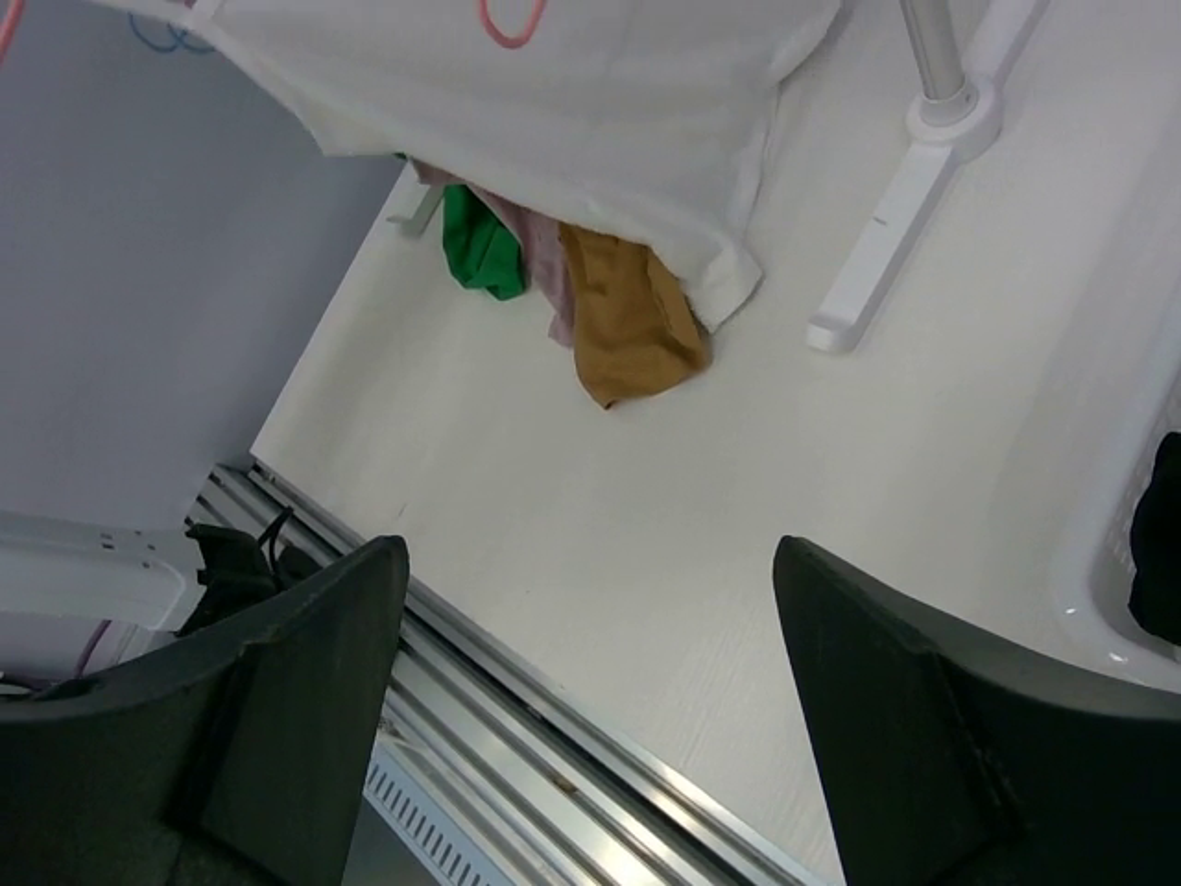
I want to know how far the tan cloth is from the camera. The distance between the lens and the tan cloth is 22.1 inches.
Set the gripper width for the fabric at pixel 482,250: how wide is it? The real width of the fabric at pixel 482,250 is roughly 2.7 inches.
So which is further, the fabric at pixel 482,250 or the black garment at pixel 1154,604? In terms of distance to the camera, between the fabric at pixel 482,250 and the black garment at pixel 1154,604 the larger belongs to the fabric.
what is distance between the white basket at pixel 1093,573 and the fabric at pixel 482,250 A straight line from the white basket at pixel 1093,573 to the fabric at pixel 482,250 would be 22.1 inches long.
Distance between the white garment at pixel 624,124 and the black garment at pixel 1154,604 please The actual distance between the white garment at pixel 624,124 and the black garment at pixel 1154,604 is close to 15.6 inches.
